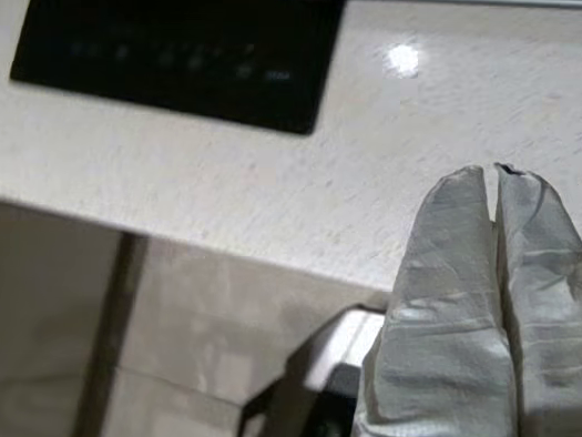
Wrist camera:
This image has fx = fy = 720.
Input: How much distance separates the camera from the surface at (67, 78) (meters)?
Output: About 0.687 meters from the camera.
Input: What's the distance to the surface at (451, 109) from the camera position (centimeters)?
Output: Around 50.0 centimeters.
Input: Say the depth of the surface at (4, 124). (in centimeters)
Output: Somewhere near 72.4 centimeters.
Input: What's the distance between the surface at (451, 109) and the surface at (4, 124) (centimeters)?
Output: 43.6 centimeters
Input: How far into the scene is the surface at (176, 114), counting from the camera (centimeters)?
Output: Around 61.9 centimeters.
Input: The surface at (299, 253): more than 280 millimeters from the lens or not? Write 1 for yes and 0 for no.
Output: 1
